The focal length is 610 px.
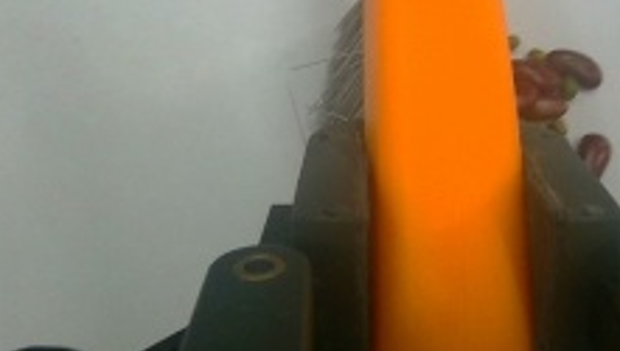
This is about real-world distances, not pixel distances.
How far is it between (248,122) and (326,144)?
7.0 cm

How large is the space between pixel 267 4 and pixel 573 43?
0.288 ft

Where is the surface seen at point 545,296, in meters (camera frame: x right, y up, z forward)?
(0.030, -0.015, 0.075)

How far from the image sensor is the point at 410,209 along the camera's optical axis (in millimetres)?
82

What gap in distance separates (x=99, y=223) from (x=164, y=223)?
0.016m

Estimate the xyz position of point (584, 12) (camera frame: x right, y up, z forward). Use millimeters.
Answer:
(80, 47, 169)

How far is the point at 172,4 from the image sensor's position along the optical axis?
179mm

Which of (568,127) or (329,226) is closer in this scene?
(329,226)

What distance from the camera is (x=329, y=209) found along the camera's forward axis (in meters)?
0.077

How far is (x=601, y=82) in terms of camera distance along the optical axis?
160mm

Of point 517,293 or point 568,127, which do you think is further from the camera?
point 568,127

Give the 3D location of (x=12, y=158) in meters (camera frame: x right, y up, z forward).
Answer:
(-0.075, 0.004, 0.166)

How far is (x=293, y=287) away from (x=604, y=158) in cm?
11.5

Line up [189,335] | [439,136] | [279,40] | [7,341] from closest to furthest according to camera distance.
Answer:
[189,335], [439,136], [7,341], [279,40]

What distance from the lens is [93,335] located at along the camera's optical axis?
0.149 metres

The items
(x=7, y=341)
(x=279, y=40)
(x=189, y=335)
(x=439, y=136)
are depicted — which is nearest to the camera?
(x=189, y=335)

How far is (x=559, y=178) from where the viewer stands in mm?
81

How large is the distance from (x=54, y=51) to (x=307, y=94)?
0.071 meters

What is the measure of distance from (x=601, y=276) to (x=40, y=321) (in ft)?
0.421

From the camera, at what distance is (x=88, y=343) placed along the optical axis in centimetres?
14.8

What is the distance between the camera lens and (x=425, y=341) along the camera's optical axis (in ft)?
0.256

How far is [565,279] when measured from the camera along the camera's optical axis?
73mm

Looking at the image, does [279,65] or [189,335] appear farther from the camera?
[279,65]
